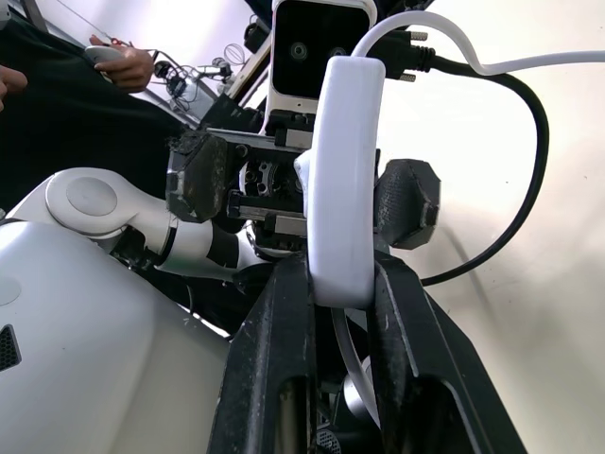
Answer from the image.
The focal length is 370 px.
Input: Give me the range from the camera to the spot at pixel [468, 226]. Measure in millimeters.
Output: about 285 millimeters
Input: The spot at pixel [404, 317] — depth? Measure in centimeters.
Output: about 7 centimeters
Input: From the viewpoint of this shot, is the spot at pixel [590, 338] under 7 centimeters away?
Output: nope
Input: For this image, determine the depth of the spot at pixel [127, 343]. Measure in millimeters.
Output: about 224 millimeters
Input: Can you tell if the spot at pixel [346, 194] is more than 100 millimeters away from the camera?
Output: nope
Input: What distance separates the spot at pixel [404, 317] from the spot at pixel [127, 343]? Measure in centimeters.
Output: about 21 centimeters
